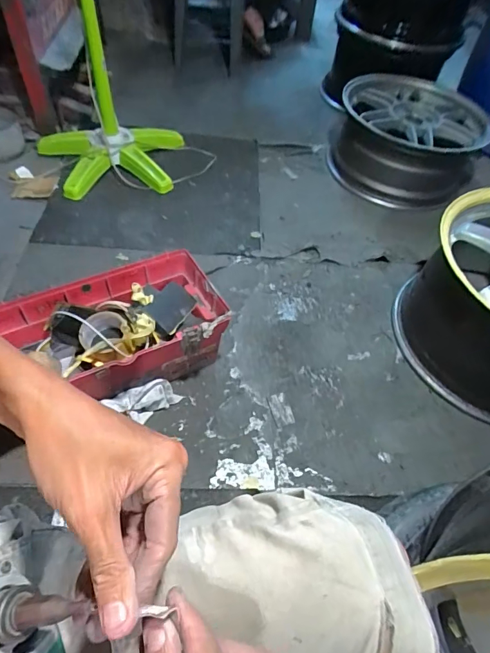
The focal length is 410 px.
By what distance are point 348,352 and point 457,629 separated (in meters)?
0.534

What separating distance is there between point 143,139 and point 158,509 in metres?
1.357

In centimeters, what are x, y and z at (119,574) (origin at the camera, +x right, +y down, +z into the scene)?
(-6.5, 12.9, 20.4)

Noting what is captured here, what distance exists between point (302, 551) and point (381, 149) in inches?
48.66

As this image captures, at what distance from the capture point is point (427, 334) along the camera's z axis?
91.7cm

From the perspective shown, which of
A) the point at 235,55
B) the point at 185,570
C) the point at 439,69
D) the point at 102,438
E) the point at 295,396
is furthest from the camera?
the point at 235,55

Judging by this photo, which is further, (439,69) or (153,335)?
(439,69)

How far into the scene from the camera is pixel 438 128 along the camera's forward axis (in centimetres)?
121.9

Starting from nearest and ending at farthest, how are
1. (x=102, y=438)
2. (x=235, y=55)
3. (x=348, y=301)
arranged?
(x=102, y=438) < (x=348, y=301) < (x=235, y=55)

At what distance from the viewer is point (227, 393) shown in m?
0.838

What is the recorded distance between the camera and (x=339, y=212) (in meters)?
1.243

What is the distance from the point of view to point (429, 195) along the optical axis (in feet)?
4.158

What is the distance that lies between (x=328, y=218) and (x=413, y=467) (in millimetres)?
739

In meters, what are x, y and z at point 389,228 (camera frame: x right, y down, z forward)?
(0.424, -0.287, 1.207)

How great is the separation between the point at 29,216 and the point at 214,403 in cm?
79.2

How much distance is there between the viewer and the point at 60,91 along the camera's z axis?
4.948ft

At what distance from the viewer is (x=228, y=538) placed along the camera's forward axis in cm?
27.9

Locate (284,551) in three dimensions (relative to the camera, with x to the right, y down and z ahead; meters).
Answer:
(0.026, 0.149, 0.263)

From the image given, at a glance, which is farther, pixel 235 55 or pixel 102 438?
pixel 235 55

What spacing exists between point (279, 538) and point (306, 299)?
31.23 inches

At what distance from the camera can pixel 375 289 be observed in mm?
1070

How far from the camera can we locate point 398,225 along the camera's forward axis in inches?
47.81

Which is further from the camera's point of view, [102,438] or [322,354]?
[322,354]
